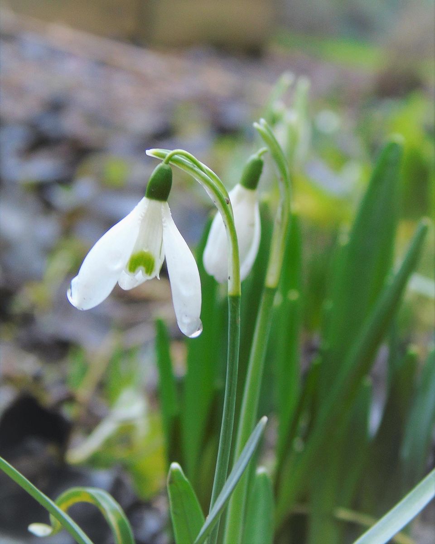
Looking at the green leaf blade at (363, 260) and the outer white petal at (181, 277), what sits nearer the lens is the outer white petal.
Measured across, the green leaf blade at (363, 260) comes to 1 cm.
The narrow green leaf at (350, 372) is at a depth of 18 cm.
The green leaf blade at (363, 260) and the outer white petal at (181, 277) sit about 8 cm from each other.
